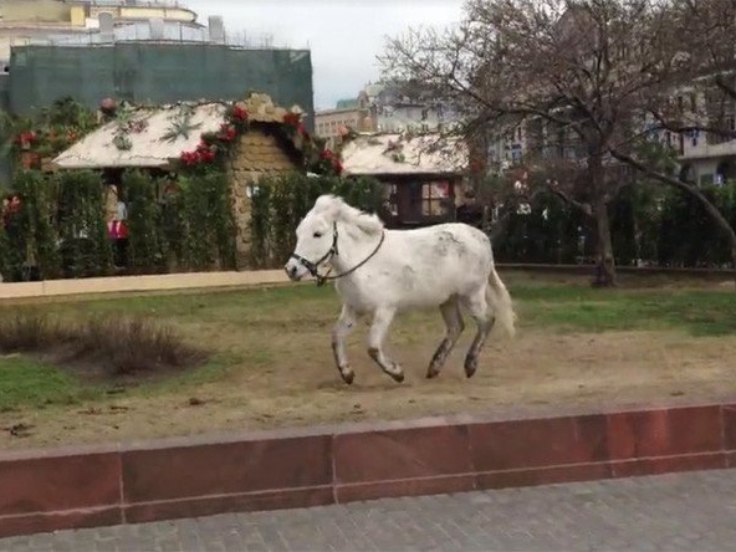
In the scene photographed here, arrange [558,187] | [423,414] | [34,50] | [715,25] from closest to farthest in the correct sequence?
[423,414] → [715,25] → [558,187] → [34,50]

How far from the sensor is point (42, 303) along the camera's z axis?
20554mm

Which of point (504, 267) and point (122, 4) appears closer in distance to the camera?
point (504, 267)

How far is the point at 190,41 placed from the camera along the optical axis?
189 feet

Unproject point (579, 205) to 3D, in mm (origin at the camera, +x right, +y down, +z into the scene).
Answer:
(4422, -1466, 22686)

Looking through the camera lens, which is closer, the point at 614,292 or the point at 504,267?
the point at 614,292

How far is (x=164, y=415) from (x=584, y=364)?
4429 mm

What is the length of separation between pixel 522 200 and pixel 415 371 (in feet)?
59.4

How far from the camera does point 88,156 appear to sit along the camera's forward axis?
2791 centimetres

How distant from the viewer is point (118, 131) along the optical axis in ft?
93.8

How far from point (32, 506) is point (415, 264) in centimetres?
416

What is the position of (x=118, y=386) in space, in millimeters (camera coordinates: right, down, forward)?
(-2330, 1029, 10323)

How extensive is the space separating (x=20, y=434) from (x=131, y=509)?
6.08 feet

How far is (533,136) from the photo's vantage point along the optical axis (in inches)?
913

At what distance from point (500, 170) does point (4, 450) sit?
67.7 ft

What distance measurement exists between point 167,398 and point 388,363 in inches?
76.6

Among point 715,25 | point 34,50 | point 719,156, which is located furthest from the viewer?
point 719,156

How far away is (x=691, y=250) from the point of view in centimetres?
2460

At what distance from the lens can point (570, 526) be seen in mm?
6260

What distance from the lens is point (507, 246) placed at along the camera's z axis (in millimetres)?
30288

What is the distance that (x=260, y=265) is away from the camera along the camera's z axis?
80.6 ft

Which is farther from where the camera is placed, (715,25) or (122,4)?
(122,4)

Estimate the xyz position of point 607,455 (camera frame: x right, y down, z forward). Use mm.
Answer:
(1617, 1214, 7342)
